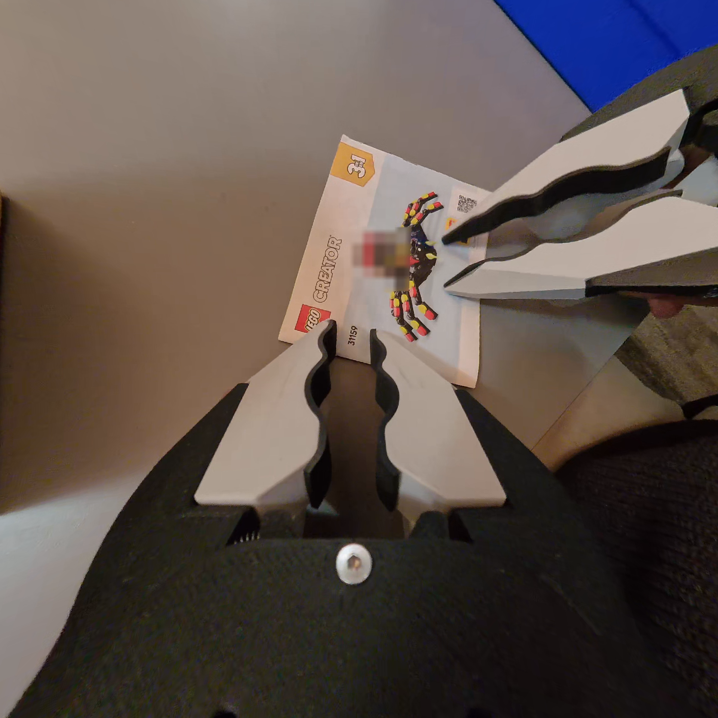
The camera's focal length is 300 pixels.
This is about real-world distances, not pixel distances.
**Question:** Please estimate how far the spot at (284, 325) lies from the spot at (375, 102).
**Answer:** I'd say 165 millimetres.

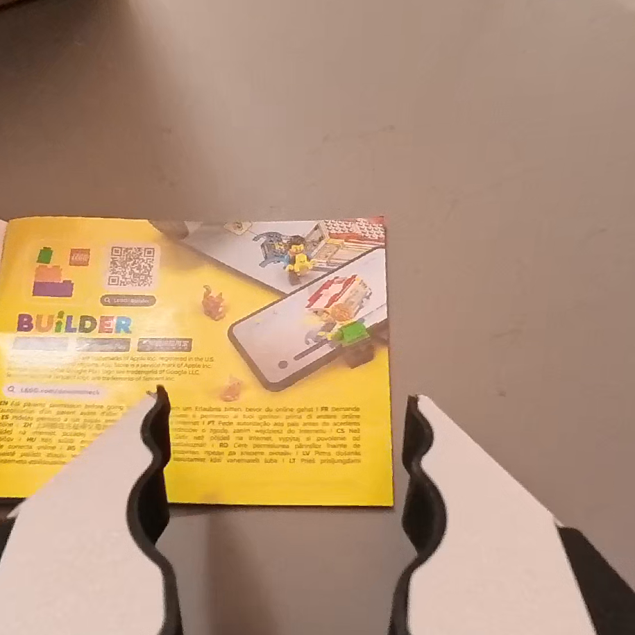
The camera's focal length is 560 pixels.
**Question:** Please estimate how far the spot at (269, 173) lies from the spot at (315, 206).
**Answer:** I'd say 23 millimetres.

